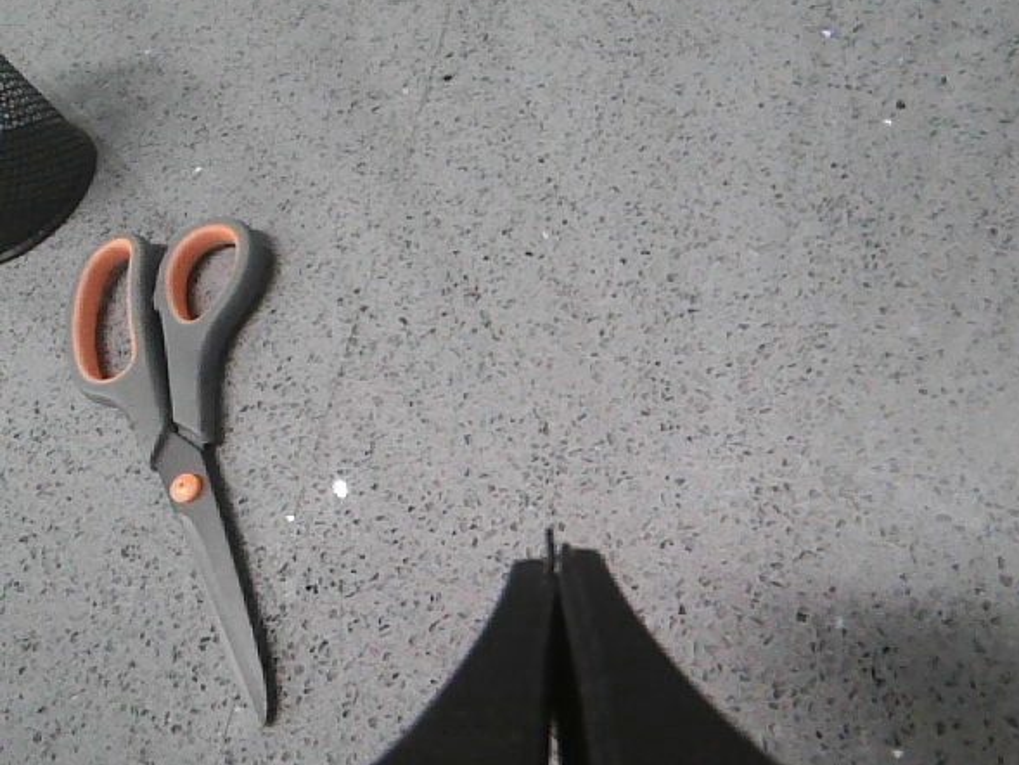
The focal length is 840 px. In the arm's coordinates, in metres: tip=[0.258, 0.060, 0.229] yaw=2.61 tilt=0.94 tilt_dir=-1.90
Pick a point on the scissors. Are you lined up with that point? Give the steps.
Scissors: at (166, 388)
Where the gripper would land if lowered vertically: (690, 745)
Offset right in the image ~ -0.166 m
Offset up in the image ~ 0.124 m
Image right, in the arm's axes = (cos(yaw), sin(yaw)) = (cos(2.61), sin(2.61)) = (-0.862, 0.507)
Image up, in the arm's axes = (-sin(yaw), cos(yaw)) = (-0.507, -0.862)
Move = offset right * image right + offset up * image up = -0.166 * (-0.862, 0.507) + 0.124 * (-0.507, -0.862) = (0.080, -0.191) m
New position = tip + move = (0.258, 0.060) + (0.080, -0.191) = (0.338, -0.131) m
Distance to move = sqrt(0.080**2 + (-0.191)**2) = 0.207 m
Lined up (within 0.02 m)? 0.207 >= 0.02, so no
